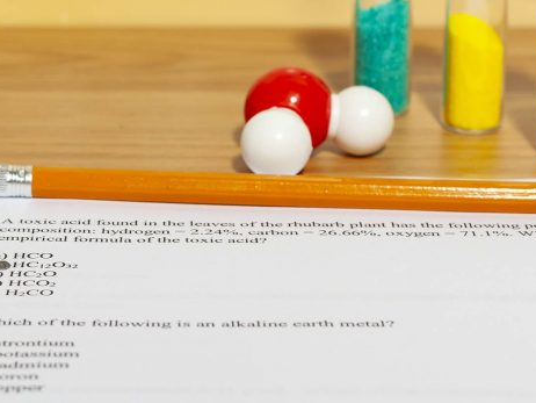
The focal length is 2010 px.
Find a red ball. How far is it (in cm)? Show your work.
Position in the image: (292, 98)
Edges: (254, 84), (330, 113)
Span in pixels = √((330 - 254)² + (113 - 84)²) = 81 px
Physical span ≈ 2.4 cm
Depth = focal length · physical span / span in pixels = 2010 · 2.4 / 81 = 59.6 cm
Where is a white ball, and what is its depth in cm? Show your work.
Position in the image: (275, 143)
Edges: (239, 142), (313, 145)
Span in pixels = √((313 - 239)² + (145 - 142)²) = 74 px
Physical span ≈ 2.0 cm
Depth = focal length · physical span / span in pixels = 2010 · 2.0 / 74 = 54.3 cm
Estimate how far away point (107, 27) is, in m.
0.705
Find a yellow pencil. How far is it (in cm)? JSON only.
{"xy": [276, 188], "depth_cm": 53.6}
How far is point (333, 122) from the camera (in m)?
0.579
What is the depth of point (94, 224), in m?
0.526
